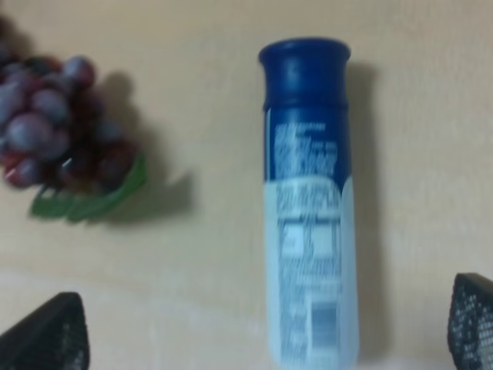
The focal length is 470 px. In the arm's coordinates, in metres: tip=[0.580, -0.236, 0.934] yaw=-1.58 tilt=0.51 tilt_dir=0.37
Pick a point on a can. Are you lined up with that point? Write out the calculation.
Can: pixel (309, 203)
Spot straight below the gripper: (292, 261)
Offset right in the picture ~ 0.008 m
Offset up in the picture ~ 0.029 m
Picture right, in the arm's axes = (cos(yaw), sin(yaw)) = (cos(-1.58), sin(-1.58)) = (-0.009, -1.000)
Picture up, in the arm's axes = (-sin(yaw), cos(yaw)) = (1.000, -0.009)
Move = offset right * picture right + offset up * picture up = 0.008 * (-0.009, -1.000) + 0.029 * (1.000, -0.009) = (0.029, -0.008) m
Goal = tip + move = (0.580, -0.236) + (0.029, -0.008) = (0.609, -0.244) m
Length of the move = sqrt(0.029**2 + (-0.008)**2) = 0.030 m
Lined up (within 0.02 m)? 0.030 >= 0.02, so no
